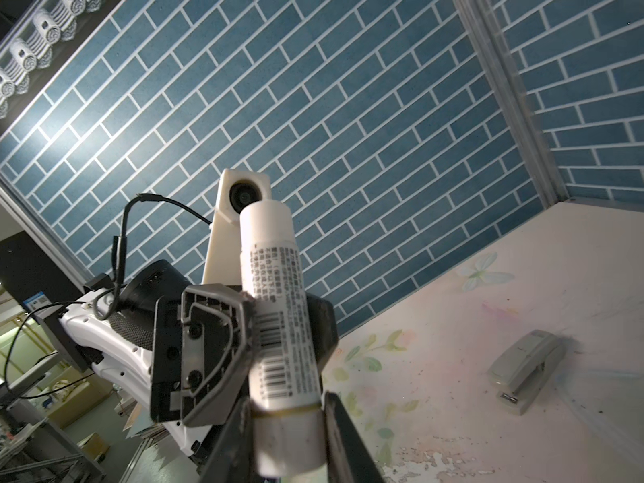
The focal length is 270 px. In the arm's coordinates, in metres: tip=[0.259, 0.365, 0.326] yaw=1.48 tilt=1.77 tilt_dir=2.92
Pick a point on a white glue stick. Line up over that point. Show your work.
White glue stick: pixel (271, 271)
Spot straight below the gripper: (282, 409)
Gap right in the picture ≈ 0.019 m (measured parallel to the ground, though from here the point appears left of the landing spot)
Gap up in the picture ≈ 0.019 m
Picture right, in the arm's axes = (cos(yaw), sin(yaw)) = (cos(1.48), sin(1.48)) = (0.091, 0.996)
Picture up, in the arm's axes = (-sin(yaw), cos(yaw)) = (-0.996, 0.091)
Move = gap right × picture right + gap up × picture up = 0.019 × (0.091, 0.996) + 0.019 × (-0.996, 0.091) = (-0.017, 0.021) m
New position = tip + move = (0.259, 0.365) + (-0.017, 0.021) = (0.242, 0.386) m
Distance to move = √((-0.017)² + 0.021²) = 0.027 m
Lined up before moving (within 0.02 m)? 0.027 ≥ 0.02, so no
